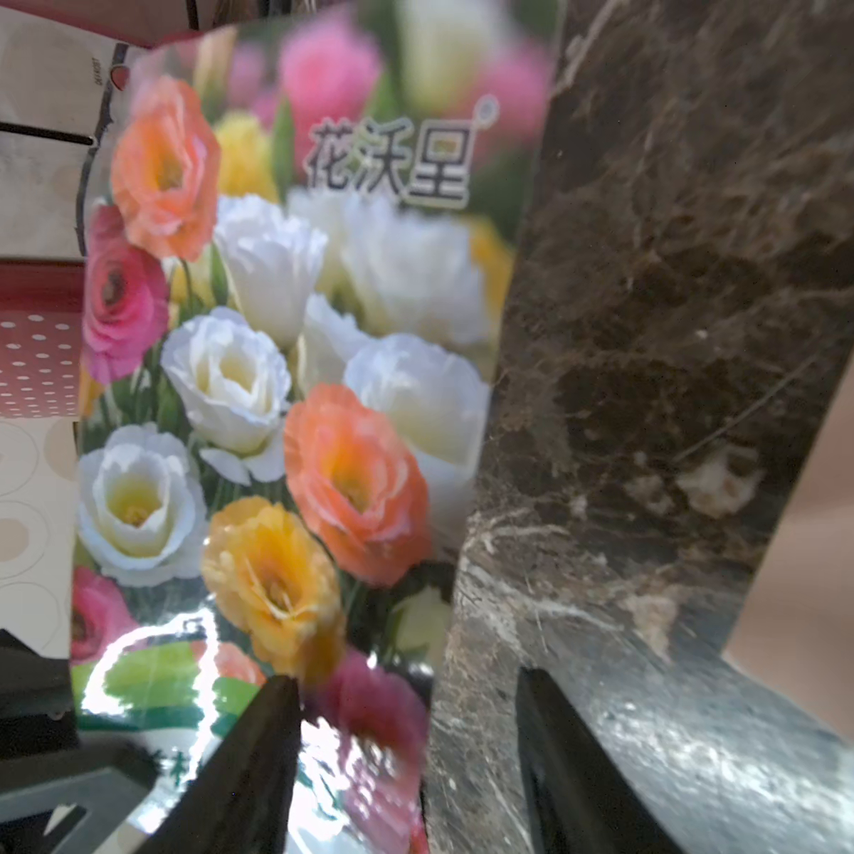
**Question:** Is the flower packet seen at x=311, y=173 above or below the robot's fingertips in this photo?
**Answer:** above

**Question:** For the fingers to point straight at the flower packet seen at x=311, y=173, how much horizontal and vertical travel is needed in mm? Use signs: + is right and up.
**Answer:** (-16, 87)

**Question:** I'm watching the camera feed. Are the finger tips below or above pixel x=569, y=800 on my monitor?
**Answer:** above

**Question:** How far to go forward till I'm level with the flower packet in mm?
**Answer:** 24

